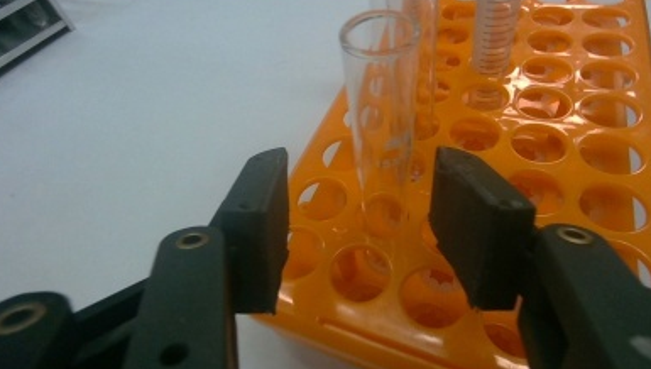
Give an estimate of the distance between the spot at (16, 115) and the spot at (487, 124). [mm] Return JSON.
=> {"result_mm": 342}
Find the distance between the spot at (332, 303) and the spot at (78, 55). [mm] Return JSON.
=> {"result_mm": 361}
How far into the scene is the spot at (16, 115), counting from the camera, in mm? Return JSON.
=> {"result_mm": 292}
